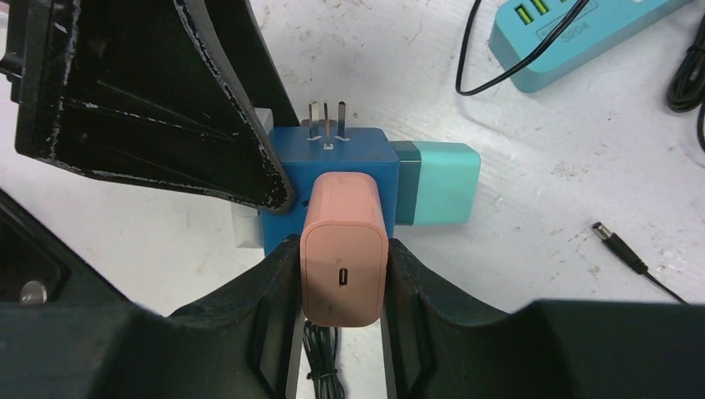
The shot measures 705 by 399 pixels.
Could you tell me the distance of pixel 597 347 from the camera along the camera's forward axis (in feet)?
0.103

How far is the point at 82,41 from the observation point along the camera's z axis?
0.311ft

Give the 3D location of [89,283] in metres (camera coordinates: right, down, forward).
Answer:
(-0.229, 0.075, 0.314)

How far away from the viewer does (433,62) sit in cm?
24.6

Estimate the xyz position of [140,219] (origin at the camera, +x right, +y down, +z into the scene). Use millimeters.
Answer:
(-178, 17, 304)

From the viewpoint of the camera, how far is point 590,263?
0.213 m

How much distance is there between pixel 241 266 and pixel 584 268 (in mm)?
231

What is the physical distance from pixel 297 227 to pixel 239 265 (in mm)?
140

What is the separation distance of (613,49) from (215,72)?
0.769 feet

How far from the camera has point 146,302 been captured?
0.297 m

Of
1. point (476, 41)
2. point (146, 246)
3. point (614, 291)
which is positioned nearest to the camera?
point (614, 291)

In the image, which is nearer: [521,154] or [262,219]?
[262,219]

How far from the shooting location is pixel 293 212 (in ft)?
0.502

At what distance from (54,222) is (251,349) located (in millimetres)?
369

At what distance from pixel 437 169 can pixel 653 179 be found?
138 mm

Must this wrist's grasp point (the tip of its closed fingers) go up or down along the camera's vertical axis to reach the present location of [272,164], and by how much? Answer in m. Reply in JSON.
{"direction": "up", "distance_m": 0.031}

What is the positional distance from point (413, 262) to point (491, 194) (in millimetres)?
142

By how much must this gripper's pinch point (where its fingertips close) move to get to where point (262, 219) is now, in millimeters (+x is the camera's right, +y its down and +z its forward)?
(-35, -9, 7)

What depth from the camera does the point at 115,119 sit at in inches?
4.44

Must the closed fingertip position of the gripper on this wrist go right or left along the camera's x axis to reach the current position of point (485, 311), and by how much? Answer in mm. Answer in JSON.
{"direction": "right", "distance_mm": 31}

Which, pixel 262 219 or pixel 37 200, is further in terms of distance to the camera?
pixel 37 200

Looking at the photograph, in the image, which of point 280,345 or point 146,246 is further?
point 146,246

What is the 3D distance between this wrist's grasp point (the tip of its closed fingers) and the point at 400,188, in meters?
0.044

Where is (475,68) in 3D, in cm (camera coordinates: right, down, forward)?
(8.4, -8.7, 23.8)

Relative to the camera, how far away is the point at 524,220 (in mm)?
224

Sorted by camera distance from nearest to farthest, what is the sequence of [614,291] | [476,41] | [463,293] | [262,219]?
[463,293]
[262,219]
[614,291]
[476,41]

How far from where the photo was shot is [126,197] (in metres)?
0.310
